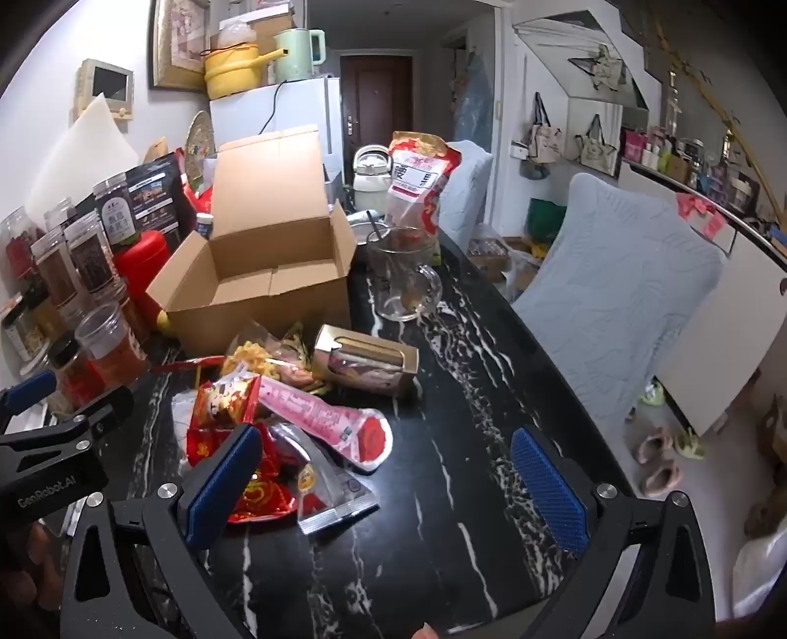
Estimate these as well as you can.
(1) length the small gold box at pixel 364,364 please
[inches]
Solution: close to 3.9 in
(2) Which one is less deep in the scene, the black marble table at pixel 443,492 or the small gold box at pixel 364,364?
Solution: The black marble table is closest.
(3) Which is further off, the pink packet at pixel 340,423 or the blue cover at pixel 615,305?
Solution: The blue cover is the more distant one.
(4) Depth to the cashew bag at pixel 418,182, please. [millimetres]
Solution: I'd estimate 463 mm.
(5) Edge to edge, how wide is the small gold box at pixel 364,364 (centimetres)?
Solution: About 5.6 cm, judging by the image.
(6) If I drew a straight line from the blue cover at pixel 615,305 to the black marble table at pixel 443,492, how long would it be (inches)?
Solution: My estimate is 21.6 in.
